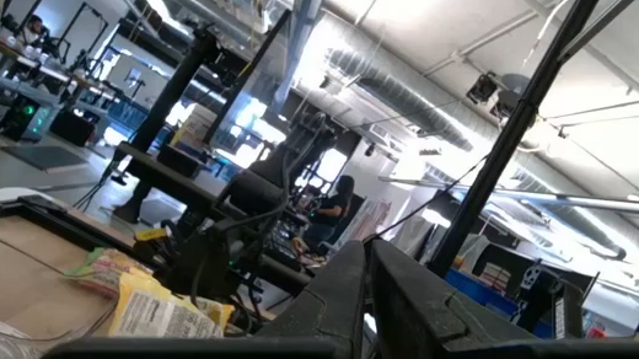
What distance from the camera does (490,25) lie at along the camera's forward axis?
130.29 inches

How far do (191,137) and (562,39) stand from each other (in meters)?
1.069

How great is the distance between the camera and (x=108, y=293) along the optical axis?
59.0cm

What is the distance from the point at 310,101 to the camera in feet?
18.151

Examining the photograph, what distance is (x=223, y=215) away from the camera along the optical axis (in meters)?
0.522

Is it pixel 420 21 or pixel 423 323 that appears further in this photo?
pixel 420 21

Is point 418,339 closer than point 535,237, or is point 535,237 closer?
point 418,339

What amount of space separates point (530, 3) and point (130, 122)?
14.798ft

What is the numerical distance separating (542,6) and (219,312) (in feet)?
10.620

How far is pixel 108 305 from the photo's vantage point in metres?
0.557

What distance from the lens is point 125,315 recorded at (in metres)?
0.359

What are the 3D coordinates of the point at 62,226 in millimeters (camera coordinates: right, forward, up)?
(-456, 712, -84)

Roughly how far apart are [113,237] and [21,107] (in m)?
4.402

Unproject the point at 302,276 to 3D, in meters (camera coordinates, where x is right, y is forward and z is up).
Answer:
(-0.049, 1.191, -0.291)

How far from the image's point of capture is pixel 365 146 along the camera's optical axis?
214.15 inches

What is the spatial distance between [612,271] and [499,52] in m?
3.290

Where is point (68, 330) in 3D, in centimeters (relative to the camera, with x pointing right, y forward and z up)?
(-29.0, 45.8, -17.4)

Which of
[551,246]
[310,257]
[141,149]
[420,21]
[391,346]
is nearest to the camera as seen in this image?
[391,346]

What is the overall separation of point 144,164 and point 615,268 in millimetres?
5646

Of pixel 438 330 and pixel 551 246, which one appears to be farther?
pixel 551 246

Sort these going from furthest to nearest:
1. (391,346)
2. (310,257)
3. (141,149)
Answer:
(310,257), (141,149), (391,346)

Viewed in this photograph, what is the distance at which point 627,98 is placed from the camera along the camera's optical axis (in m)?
3.097

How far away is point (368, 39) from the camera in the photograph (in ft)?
15.043
